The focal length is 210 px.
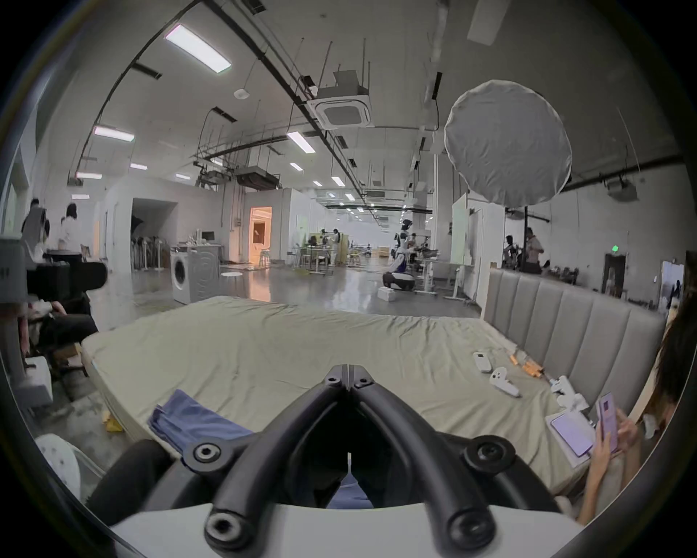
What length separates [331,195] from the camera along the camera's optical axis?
7.874 m

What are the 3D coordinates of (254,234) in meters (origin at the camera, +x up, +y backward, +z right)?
(1.802, -7.650, -3.818)

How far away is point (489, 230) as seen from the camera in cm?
275.6

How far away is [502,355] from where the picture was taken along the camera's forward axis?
0.696m

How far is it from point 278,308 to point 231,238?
7.339 m

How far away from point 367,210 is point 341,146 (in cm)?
290.3

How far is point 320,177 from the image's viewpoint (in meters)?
7.683

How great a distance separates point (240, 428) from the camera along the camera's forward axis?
13.67 inches

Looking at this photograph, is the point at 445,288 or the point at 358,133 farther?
the point at 358,133

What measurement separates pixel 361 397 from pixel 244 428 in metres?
0.468

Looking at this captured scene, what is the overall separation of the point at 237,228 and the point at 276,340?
26.336ft

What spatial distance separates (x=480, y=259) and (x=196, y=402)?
3.957 meters

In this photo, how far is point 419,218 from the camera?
23.070 ft

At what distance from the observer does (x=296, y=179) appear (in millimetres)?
7722

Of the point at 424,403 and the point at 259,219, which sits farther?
the point at 259,219

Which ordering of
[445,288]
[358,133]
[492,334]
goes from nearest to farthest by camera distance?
[492,334]
[445,288]
[358,133]

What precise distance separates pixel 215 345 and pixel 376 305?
8.845ft

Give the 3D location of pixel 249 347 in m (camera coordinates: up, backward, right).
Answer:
(-0.272, -0.730, -0.396)

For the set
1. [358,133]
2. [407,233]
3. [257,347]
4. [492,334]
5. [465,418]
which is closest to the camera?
[465,418]

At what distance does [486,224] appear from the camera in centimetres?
290.2

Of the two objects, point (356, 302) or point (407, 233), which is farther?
point (407, 233)

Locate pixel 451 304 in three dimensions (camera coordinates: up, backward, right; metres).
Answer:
(-0.453, -3.311, 1.806)

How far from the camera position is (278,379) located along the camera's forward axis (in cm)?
56.6
